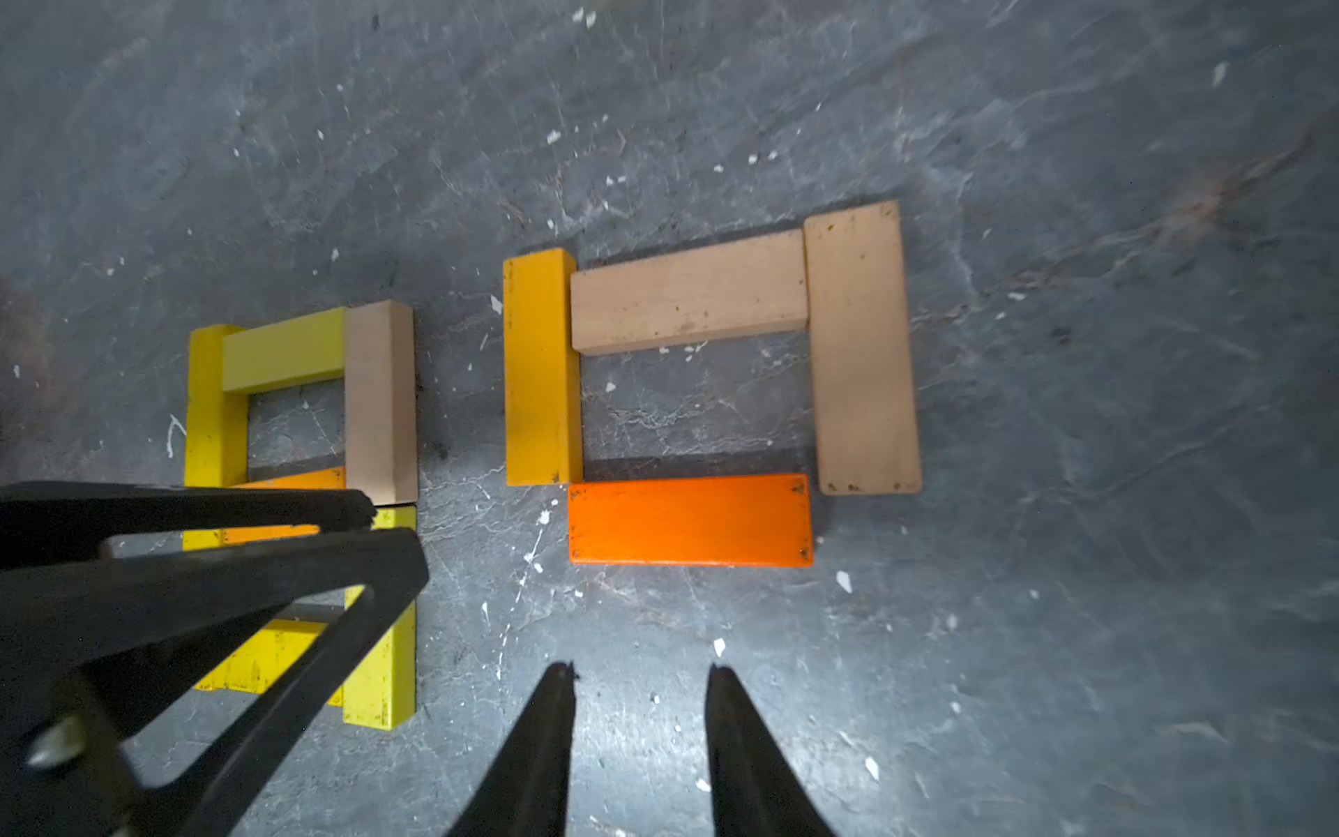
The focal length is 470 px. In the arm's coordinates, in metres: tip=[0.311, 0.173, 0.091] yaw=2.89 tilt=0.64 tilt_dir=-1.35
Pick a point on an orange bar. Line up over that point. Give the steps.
Orange bar: at (718, 521)
Spot straight below the gripper: (723, 586)
Gap right in the image ≈ 0.001 m
Gap up in the image ≈ 0.024 m
Image right, in the arm's axes = (cos(yaw), sin(yaw)) = (cos(2.89), sin(2.89)) = (-0.969, 0.249)
Image up, in the arm's axes = (-sin(yaw), cos(yaw)) = (-0.249, -0.969)
Move = gap right × image right + gap up × image up = 0.001 × (-0.969, 0.249) + 0.024 × (-0.249, -0.969) = (-0.007, -0.023) m
Goal = tip + move = (0.311, 0.173) + (-0.007, -0.023) = (0.304, 0.150) m
Distance to move = √((-0.007)² + (-0.023)²) = 0.024 m
Lined up to begin with (within 0.02 m)? 0.024 ≥ 0.02, so no
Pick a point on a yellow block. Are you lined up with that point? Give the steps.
Yellow block: at (537, 277)
Spot straight below the gripper: (723, 586)
Gap right in the image ≈ -0.074 m
Gap up in the image ≈ 0.114 m
Image right, in the arm's axes = (cos(yaw), sin(yaw)) = (cos(2.89), sin(2.89)) = (-0.969, 0.249)
Image up, in the arm's axes = (-sin(yaw), cos(yaw)) = (-0.249, -0.969)
Move = gap right × image right + gap up × image up = -0.074 × (-0.969, 0.249) + 0.114 × (-0.249, -0.969) = (0.043, -0.129) m
Goal = tip + move = (0.311, 0.173) + (0.043, -0.129) = (0.354, 0.044) m
Distance to move = √(0.043² + (-0.129)²) = 0.136 m
Lined up (within 0.02 m)? 0.136 ≥ 0.02, so no
